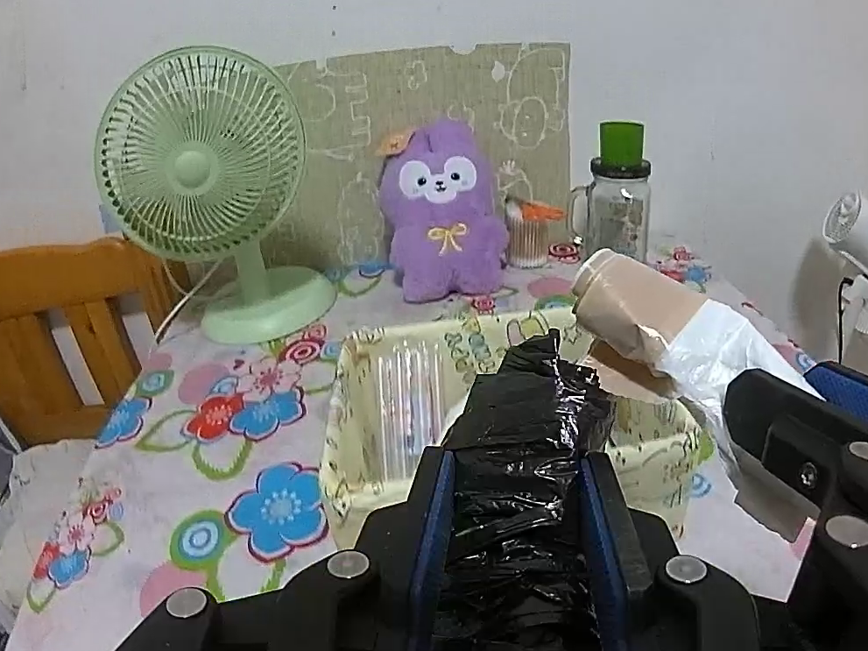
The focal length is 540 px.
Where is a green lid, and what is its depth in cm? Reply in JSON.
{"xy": [623, 144], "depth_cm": 57.9}
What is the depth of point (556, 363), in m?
0.131
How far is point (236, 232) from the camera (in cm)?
47.2
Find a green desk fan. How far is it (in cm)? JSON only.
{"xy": [199, 169], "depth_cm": 40.8}
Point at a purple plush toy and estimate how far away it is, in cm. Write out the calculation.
Position in the image: (441, 216)
Endpoints: (386, 220), (494, 202)
Span in the image = sqrt((494 - 386)^2 + (220 - 202)^2) = 109 px
True span: about 13.0 cm
Distance from the camera = focal length * true span / span in the image = 540 * 13.0 / 109 = 64.4 cm
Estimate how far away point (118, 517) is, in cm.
31.9
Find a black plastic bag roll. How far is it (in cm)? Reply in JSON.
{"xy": [526, 501], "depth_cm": 10.8}
